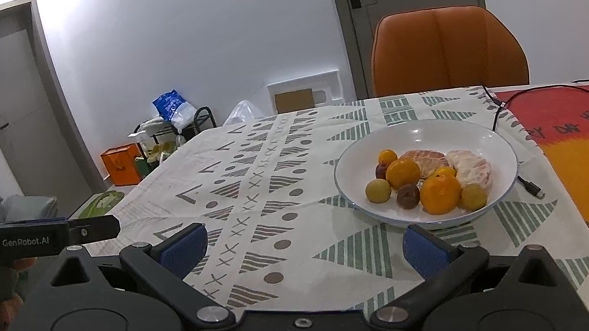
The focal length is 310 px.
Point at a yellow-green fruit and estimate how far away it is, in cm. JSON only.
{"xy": [377, 192], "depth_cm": 31.7}
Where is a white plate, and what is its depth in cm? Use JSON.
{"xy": [434, 134], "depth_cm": 37.8}
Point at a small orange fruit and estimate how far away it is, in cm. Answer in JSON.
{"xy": [439, 192], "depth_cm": 27.0}
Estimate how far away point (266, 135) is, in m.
0.597
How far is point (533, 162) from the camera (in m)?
0.291
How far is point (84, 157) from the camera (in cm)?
228.2
